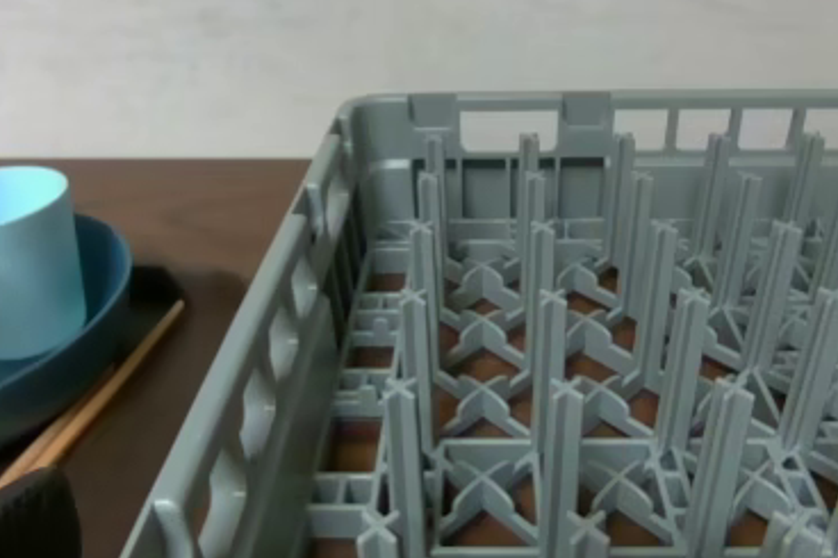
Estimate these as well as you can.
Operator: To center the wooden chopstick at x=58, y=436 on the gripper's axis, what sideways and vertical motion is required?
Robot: 18.7 centimetres left, 14.0 centimetres down
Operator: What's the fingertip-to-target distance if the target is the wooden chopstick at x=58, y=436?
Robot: 30.5 centimetres
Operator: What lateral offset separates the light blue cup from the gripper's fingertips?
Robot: 21.3 centimetres left
